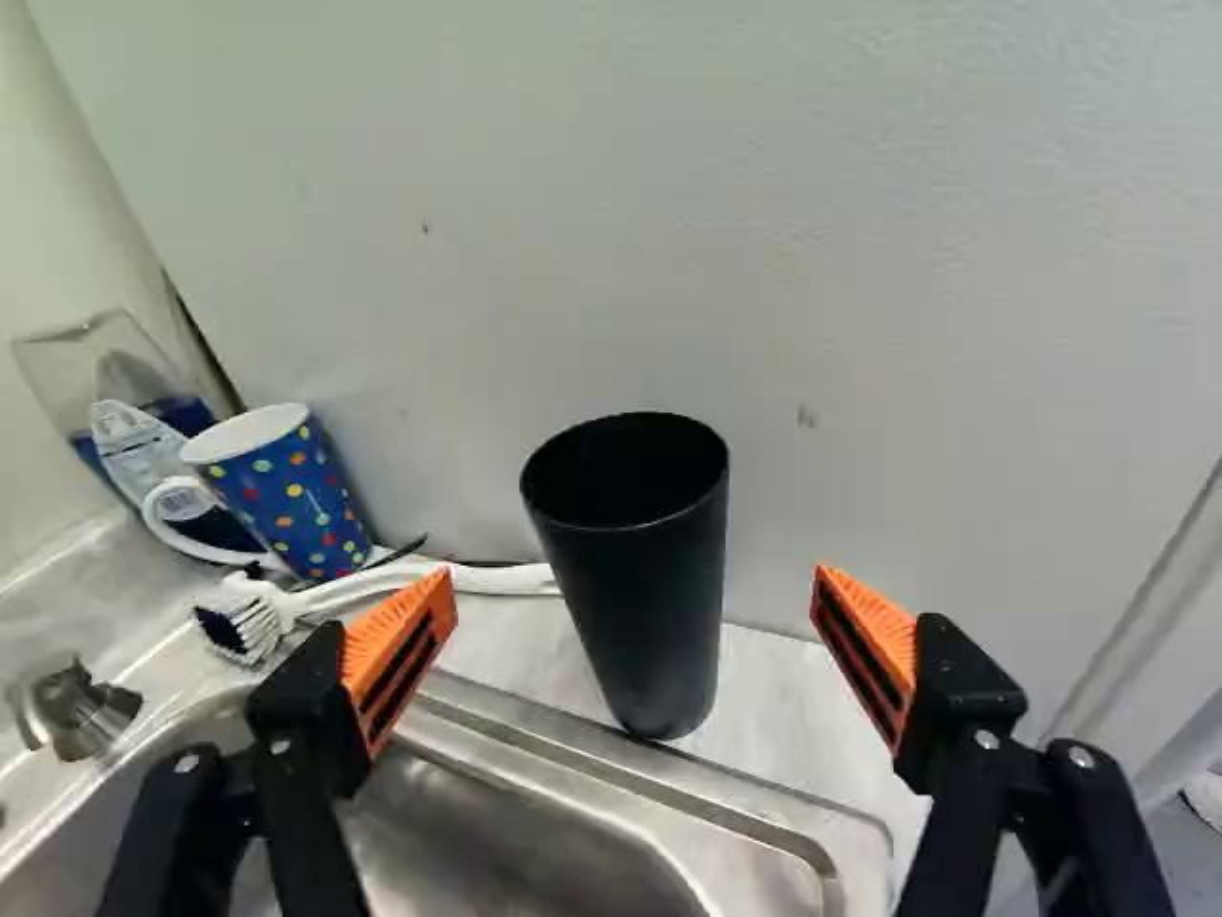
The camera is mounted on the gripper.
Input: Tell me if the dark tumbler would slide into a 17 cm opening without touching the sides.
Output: Yes.
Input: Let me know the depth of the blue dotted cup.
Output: 33.0 cm.
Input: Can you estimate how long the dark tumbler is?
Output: 16.6 cm.
